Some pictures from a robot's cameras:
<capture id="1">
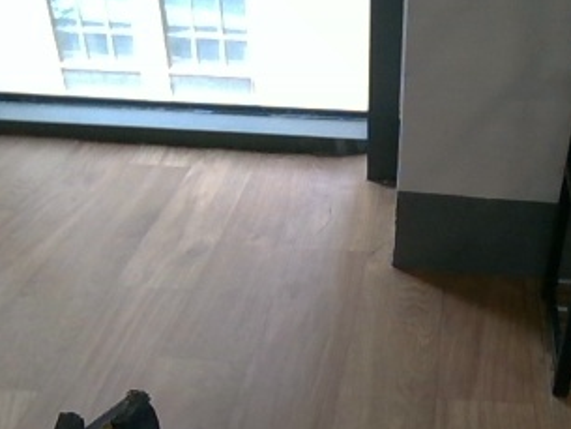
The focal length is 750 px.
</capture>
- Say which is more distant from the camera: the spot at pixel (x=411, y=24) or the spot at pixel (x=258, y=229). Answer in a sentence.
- Between the spot at pixel (x=411, y=24) and the spot at pixel (x=258, y=229), the more distant from the lens is the spot at pixel (x=258, y=229).
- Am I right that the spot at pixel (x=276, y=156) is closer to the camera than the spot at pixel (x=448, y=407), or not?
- no
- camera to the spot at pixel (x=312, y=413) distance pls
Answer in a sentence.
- The camera sees the spot at pixel (x=312, y=413) at a depth of 0.776m.
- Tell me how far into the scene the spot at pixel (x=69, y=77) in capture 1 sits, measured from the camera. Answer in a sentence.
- Measured from the camera, the spot at pixel (x=69, y=77) in capture 1 is 1.512m away.
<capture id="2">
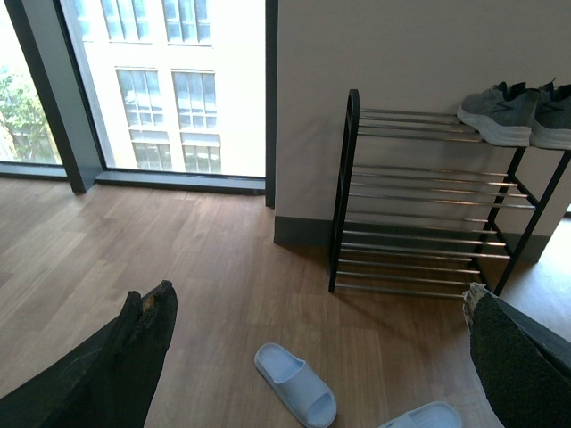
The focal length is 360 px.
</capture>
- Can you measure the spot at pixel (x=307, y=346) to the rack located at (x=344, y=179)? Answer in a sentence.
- The vector from the spot at pixel (x=307, y=346) to the rack located at (x=344, y=179) has a length of 0.403m.
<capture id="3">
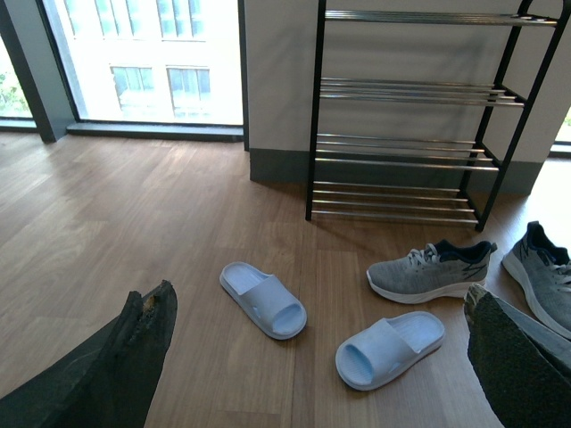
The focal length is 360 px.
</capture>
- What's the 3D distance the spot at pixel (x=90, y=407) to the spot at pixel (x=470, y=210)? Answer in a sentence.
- The direct distance between the spot at pixel (x=90, y=407) and the spot at pixel (x=470, y=210) works out to 1.136m.
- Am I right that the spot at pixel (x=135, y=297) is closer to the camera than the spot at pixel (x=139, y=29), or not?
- yes
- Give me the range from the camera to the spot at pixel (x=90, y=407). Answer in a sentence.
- The distance between the lens and the spot at pixel (x=90, y=407) is 0.063m.
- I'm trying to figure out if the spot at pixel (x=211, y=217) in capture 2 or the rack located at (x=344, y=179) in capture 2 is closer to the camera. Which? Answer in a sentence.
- For the spot at pixel (x=211, y=217) in capture 2 versus the rack located at (x=344, y=179) in capture 2, closer to the camera is the rack located at (x=344, y=179) in capture 2.
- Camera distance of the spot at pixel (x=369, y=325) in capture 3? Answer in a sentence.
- The distance between the lens and the spot at pixel (x=369, y=325) in capture 3 is 0.711m.
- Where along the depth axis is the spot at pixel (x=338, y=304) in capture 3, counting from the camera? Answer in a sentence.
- The distance between the lens and the spot at pixel (x=338, y=304) in capture 3 is 0.759m.
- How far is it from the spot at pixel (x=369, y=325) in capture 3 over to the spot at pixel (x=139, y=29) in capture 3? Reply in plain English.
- Straight-line distance, the spot at pixel (x=369, y=325) in capture 3 to the spot at pixel (x=139, y=29) in capture 3: 1.895m.
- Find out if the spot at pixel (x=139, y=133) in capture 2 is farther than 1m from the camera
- yes
